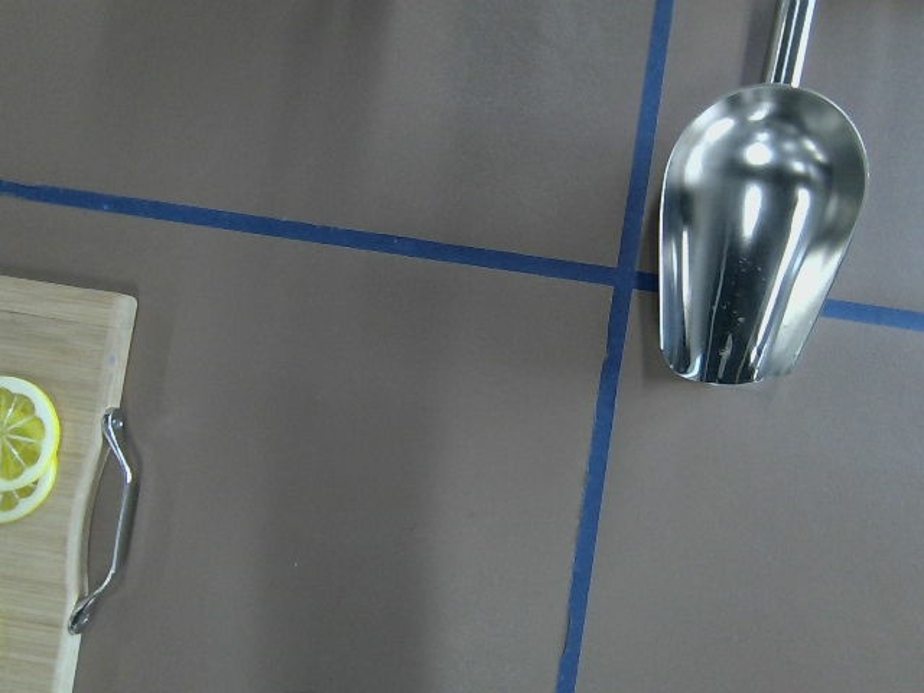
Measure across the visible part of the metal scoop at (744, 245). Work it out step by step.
Physical span ≈ 16.4 cm
Opposite edges: (701, 379), (802, 66)
Span in the image = √((802 − 701)² + (379 − 66)²) = 329 px
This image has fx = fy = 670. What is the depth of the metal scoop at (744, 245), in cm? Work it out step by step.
Depth = focal length × physical span ÷ span in the image = 670 × 16.4 ÷ 329 = 33.4 cm
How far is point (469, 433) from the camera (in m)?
0.352
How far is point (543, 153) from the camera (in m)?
0.357
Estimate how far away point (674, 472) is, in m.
0.349
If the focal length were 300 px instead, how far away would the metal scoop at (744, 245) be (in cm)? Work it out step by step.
Depth = focal length × physical span ÷ span in the image = 300 × 16.4 ÷ 329 = 15.0 cm
